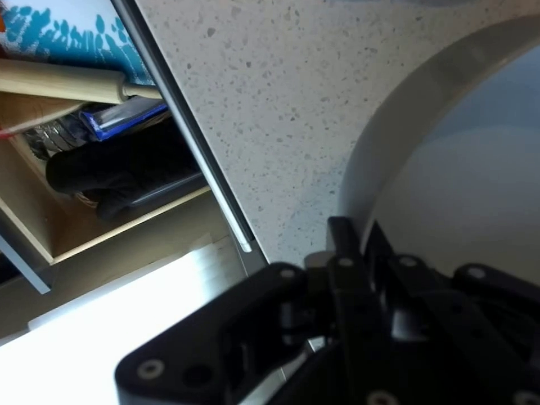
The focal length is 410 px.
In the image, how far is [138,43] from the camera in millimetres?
287

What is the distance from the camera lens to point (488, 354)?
0.080 m

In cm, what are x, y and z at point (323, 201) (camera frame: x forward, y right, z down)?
(30.2, 3.9, -0.1)

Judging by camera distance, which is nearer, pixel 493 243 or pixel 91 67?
pixel 493 243

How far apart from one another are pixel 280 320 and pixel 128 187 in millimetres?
790

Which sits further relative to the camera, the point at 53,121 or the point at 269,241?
the point at 53,121

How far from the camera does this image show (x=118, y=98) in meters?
0.761

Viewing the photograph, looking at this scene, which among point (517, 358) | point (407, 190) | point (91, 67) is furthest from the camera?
point (91, 67)

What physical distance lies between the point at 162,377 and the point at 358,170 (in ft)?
0.370

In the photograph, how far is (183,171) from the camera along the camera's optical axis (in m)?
0.863

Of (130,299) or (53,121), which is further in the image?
(130,299)

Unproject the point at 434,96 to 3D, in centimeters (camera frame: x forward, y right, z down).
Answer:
(13.7, 5.5, -3.5)

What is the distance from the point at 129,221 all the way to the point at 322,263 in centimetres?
79.5

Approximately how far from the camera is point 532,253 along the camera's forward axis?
0.228 metres

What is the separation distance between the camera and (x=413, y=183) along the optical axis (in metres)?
0.207

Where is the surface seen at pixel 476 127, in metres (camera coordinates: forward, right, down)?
(0.201, 0.101, -0.036)

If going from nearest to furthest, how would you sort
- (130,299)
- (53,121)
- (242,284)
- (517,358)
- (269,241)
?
(517,358), (242,284), (269,241), (53,121), (130,299)

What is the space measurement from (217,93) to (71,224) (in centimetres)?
81.2

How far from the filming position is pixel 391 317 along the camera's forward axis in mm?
127

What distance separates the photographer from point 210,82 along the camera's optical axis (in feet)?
0.811

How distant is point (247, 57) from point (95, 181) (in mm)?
687

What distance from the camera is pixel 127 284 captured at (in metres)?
0.930
